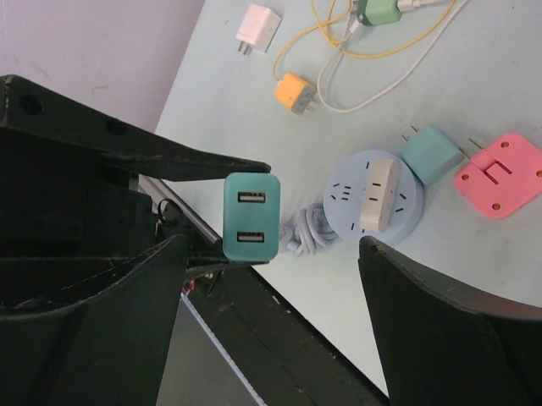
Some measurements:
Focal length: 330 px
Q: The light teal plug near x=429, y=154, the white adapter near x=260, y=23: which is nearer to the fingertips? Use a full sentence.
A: Between the light teal plug near x=429, y=154 and the white adapter near x=260, y=23, my fingertips are closest to the light teal plug.
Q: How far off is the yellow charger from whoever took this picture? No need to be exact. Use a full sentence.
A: From the viewpoint of this photo, the yellow charger is 429 mm away.
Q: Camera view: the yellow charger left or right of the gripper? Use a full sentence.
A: For alignment with the yellow charger, the direction of travel is right.
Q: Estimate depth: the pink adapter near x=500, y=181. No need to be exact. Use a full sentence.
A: The pink adapter near x=500, y=181 appears at a camera distance of 276 mm.
